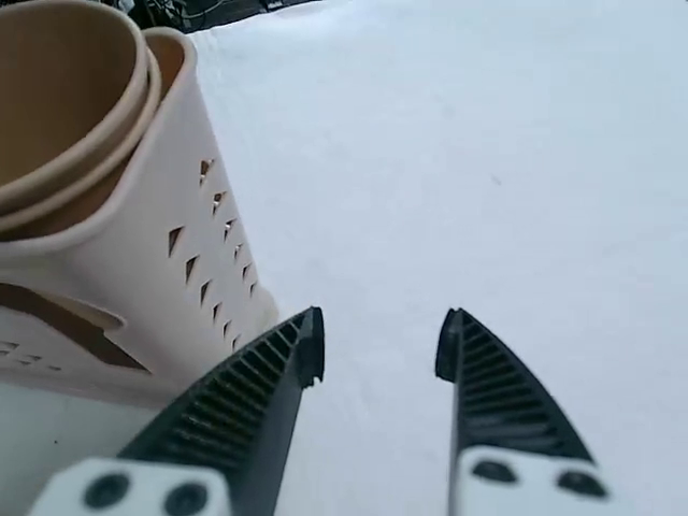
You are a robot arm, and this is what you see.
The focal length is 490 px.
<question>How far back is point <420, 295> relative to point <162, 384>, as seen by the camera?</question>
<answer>Around 58 millimeters deeper.</answer>
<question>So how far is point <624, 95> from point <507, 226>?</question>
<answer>About 139 millimeters apart.</answer>
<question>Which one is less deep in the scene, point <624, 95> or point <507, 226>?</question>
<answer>Point <507, 226> sits closer.</answer>
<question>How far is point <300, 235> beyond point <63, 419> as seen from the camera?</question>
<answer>Depth difference is 47 millimeters.</answer>
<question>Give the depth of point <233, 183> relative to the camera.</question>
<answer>About 312 millimeters.</answer>
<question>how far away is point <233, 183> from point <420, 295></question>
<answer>Around 139 millimeters.</answer>
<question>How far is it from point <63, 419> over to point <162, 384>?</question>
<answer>It comes to 75 millimeters.</answer>
